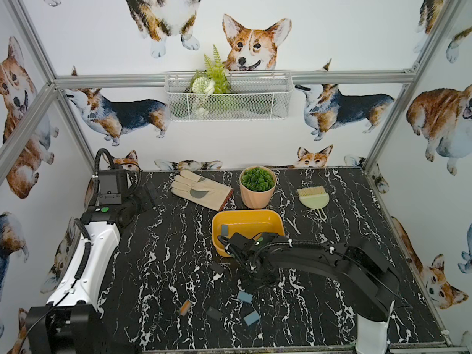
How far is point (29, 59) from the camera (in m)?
0.849
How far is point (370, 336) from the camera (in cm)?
58.9
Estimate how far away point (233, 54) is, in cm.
90.2
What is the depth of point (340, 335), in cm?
81.9
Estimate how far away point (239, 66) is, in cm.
93.8
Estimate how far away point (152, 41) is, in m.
0.872
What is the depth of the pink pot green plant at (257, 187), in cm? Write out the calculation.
Real span ≈ 12.8 cm
Endpoints: (240, 187), (274, 187)
Apparent span = 274 - 240 = 34 px
Focal length ≈ 290 px
Distance = focal length × real span / apparent span = 290 × 12.8 / 34 = 109.2 cm
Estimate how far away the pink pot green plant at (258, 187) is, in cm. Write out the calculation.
Real span ≈ 15.6 cm
Endpoints: (258, 166), (258, 208)
Apparent span = 208 - 166 = 42 px
Distance = focal length × real span / apparent span = 290 × 15.6 / 42 = 107.7 cm
